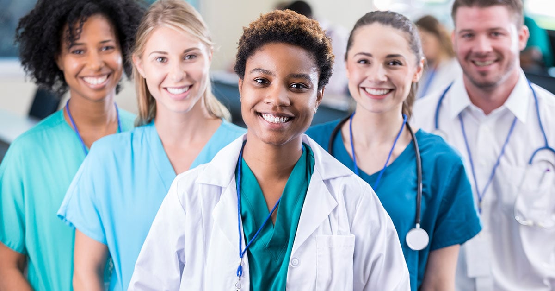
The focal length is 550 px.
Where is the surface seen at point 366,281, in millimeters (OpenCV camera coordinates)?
(213, 325, 1316)

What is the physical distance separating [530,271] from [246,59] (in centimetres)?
135

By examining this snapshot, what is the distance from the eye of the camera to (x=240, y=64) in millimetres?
1313

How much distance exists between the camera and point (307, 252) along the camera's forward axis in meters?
1.25

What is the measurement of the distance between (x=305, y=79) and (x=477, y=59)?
1.09 metres

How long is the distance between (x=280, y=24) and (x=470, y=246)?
46.1 inches

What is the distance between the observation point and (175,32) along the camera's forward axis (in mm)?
1528

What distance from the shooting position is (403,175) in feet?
5.13

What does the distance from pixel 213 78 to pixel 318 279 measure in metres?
4.31

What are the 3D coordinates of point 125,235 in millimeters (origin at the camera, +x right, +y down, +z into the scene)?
(-415, 244, 1498)

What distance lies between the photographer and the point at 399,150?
1627 millimetres

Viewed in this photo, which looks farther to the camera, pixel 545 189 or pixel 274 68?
pixel 545 189

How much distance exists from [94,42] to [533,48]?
4240 millimetres

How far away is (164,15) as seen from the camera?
5.09 feet

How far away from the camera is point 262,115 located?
1241 mm

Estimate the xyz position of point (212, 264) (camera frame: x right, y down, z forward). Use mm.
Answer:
(-149, 270, 1249)

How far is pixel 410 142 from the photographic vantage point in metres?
1.64

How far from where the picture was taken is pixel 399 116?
166 centimetres

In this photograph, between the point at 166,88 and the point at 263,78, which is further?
the point at 166,88

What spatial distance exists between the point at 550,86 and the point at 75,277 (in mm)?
2528

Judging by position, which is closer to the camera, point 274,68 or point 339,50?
point 274,68

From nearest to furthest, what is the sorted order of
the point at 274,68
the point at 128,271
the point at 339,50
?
the point at 274,68, the point at 128,271, the point at 339,50

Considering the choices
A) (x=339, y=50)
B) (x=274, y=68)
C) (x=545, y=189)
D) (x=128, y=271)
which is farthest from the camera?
(x=339, y=50)
